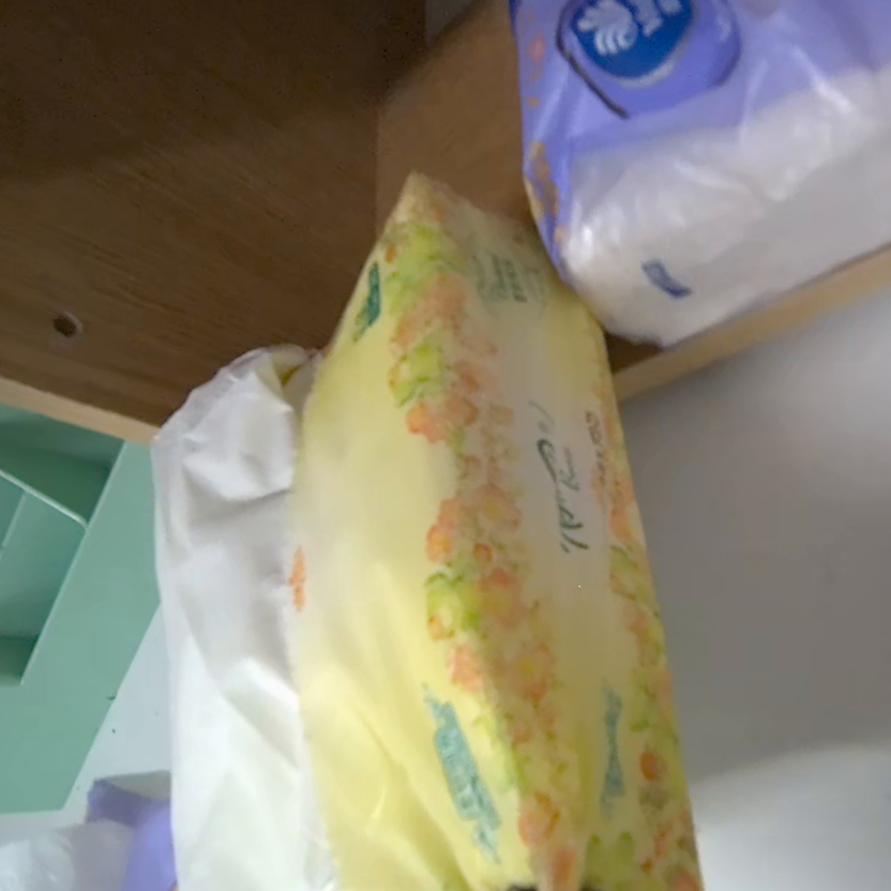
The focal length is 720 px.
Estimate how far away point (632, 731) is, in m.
0.11
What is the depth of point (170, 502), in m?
0.14
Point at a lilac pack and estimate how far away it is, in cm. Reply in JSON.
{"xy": [798, 58], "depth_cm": 9.5}
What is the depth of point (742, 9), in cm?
9.8
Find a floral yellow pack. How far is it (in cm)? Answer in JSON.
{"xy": [484, 682], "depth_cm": 9.1}
